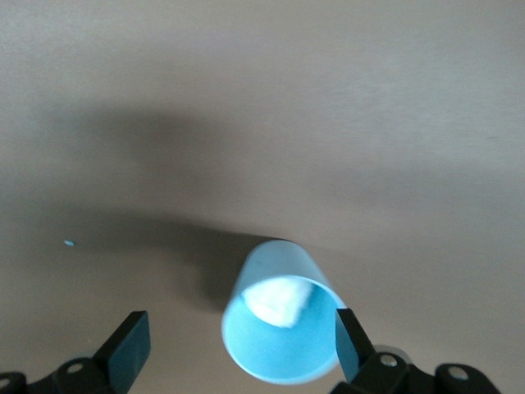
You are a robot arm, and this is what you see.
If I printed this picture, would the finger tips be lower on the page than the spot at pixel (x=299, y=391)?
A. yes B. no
B. no

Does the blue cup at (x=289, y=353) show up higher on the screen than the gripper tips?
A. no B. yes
A. no

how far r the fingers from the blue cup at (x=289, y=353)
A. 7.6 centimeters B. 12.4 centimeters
A. 7.6 centimeters

